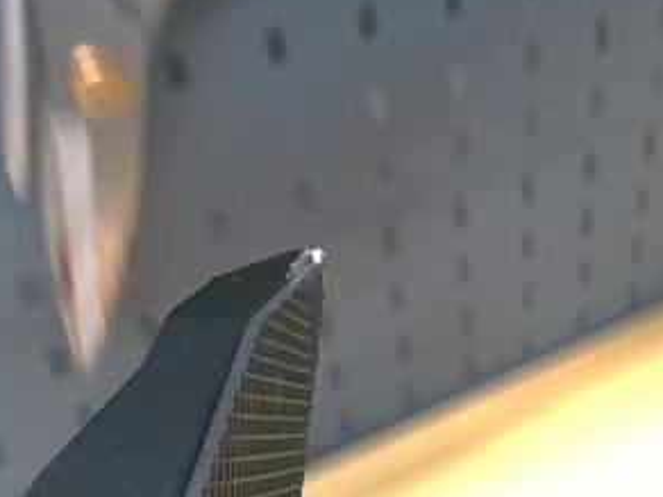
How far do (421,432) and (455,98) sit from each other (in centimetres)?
12.3

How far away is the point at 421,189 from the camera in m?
0.256

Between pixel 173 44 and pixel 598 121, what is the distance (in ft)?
0.435

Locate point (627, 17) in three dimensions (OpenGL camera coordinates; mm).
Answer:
(84, 66, -242)

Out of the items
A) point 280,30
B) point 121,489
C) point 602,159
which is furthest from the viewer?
point 602,159

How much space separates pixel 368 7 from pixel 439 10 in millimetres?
19

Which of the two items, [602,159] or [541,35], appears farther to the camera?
[602,159]

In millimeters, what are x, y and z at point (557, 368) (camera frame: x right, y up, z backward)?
(81, -43, -315)

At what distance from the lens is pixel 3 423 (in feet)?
0.837

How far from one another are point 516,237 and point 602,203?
0.034m

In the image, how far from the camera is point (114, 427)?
0.240 feet

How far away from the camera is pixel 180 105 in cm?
21.0

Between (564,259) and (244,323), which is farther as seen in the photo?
(564,259)

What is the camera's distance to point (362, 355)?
0.292 m

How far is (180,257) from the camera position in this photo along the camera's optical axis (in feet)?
0.780

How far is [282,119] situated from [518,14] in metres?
0.067

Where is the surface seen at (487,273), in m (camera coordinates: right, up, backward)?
(0.051, -0.008, -0.292)

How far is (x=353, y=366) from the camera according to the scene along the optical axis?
0.293 metres

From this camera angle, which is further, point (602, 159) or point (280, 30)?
point (602, 159)

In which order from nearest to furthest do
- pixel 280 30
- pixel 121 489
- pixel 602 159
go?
1. pixel 121 489
2. pixel 280 30
3. pixel 602 159

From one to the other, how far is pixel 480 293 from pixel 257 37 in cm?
12.7

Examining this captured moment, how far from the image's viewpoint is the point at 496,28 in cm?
22.8

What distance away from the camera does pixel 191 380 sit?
0.076m
